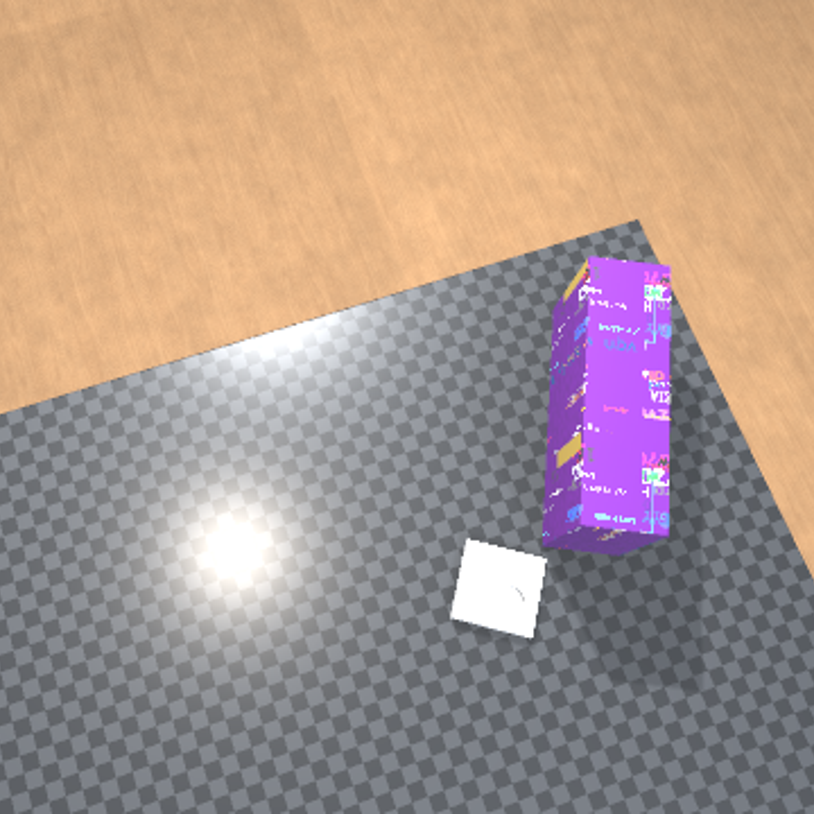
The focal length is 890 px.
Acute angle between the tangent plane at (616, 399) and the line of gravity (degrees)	90°
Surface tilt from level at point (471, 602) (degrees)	0°
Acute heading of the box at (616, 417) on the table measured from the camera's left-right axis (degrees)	85°
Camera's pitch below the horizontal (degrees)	72°
